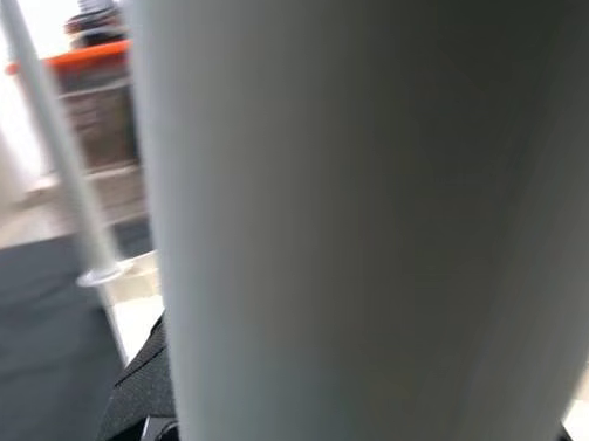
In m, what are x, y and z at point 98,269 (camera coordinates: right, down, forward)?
(-0.233, 0.058, 0.548)

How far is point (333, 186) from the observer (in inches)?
1.69

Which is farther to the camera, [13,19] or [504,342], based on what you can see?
[13,19]

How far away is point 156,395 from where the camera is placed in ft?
0.228

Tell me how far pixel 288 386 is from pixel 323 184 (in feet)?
0.077

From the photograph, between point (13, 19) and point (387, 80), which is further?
point (13, 19)

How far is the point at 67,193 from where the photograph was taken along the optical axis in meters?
0.514

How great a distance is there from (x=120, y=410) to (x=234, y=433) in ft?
0.073

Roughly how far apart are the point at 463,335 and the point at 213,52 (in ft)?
0.120

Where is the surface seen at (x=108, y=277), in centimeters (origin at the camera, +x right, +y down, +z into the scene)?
(-21.9, 6.7, 54.2)

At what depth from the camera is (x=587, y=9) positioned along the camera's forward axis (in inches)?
1.49

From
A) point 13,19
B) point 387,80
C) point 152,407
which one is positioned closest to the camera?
point 387,80

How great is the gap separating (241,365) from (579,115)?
0.040 meters

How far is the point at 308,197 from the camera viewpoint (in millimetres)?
44

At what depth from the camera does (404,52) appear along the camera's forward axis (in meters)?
0.039

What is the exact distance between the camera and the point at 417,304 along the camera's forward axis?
4.7 cm

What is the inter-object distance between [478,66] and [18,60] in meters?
0.526

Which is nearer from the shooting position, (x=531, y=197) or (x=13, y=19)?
(x=531, y=197)

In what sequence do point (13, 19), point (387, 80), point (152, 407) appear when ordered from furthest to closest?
point (13, 19), point (152, 407), point (387, 80)

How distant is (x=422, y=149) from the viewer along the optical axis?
0.042 meters

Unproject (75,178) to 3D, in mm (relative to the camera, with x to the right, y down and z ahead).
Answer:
(-243, -47, 510)

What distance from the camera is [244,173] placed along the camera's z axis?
4.4cm
